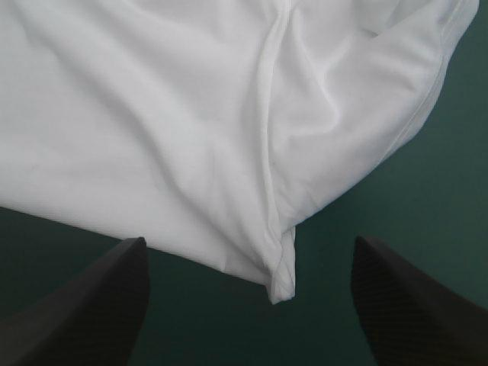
Report the distance the T-shirt at x=191, y=114 lies ahead of the fingertips along the gripper's heading. (Unit: cm) Digits only. 16.4
The T-shirt at x=191, y=114, relative to the gripper: left side or right side? left
